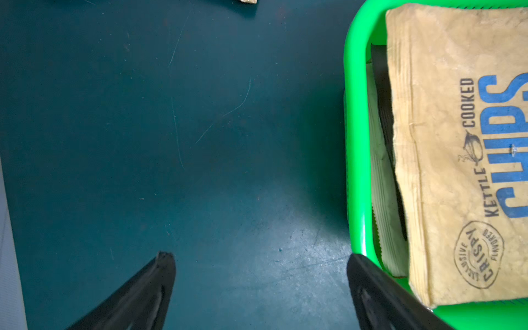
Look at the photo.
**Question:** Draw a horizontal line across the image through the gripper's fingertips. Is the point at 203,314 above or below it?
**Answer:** below

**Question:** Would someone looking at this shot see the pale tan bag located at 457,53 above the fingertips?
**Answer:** yes

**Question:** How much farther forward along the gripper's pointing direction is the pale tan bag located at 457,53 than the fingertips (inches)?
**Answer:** 3.9 inches

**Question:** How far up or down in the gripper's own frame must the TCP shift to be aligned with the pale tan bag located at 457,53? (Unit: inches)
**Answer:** up 3.7 inches

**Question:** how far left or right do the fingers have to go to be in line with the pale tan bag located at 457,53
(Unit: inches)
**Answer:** right 6.0 inches

